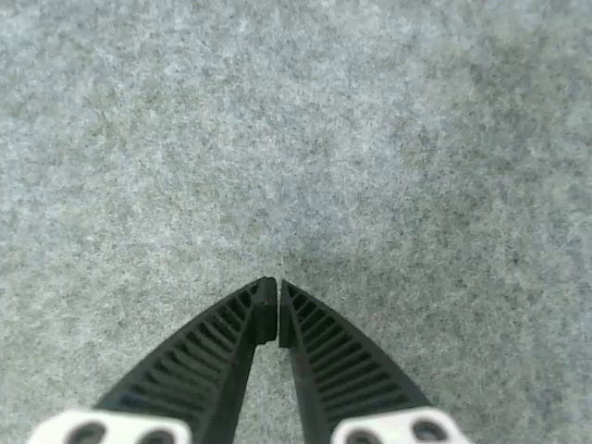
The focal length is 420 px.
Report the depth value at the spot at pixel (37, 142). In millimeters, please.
145 mm

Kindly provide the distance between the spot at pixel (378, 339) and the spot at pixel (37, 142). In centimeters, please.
13.4 cm

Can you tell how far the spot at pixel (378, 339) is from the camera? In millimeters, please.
135 mm

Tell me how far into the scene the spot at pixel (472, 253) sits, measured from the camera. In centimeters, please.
13.9 cm

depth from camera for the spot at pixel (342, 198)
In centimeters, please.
14.1 cm

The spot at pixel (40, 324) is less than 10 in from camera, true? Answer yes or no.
Yes

